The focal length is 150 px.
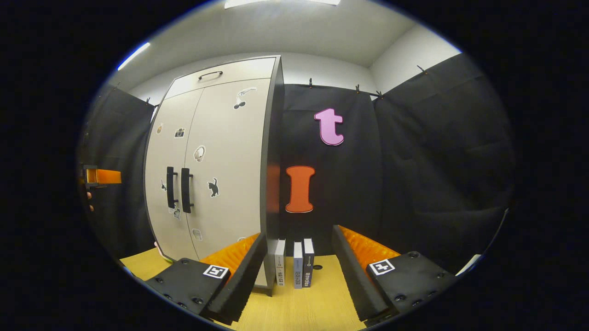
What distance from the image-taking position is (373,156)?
80.8cm

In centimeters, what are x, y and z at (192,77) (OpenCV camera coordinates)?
(-45.7, -46.3, 39.5)

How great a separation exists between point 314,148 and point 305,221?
47.2 centimetres

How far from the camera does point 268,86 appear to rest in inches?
15.00

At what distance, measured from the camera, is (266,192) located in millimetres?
360

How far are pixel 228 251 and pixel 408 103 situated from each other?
1044 millimetres

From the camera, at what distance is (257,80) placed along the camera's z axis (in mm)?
383

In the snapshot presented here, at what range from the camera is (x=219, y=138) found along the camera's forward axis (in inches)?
14.25

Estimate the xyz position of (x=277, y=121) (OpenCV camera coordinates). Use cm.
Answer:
(-6.6, -19.6, 49.5)

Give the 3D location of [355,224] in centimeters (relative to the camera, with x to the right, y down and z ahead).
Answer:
(35.9, 37.0, 76.1)

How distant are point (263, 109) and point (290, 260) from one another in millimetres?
847

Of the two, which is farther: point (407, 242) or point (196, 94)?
point (407, 242)

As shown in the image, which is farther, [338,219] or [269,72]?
[338,219]

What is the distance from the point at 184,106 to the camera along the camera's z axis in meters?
0.376

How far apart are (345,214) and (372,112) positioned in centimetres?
78.3

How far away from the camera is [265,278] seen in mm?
339

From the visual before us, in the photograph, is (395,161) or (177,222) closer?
(177,222)

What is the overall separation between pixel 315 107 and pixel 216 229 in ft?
2.952

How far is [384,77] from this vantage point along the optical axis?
41.74 inches

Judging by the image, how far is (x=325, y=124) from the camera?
840 mm

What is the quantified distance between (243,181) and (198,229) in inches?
9.49

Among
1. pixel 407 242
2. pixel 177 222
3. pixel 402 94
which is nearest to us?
pixel 177 222

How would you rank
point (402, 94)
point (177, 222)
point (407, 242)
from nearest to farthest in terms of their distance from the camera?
point (177, 222)
point (407, 242)
point (402, 94)
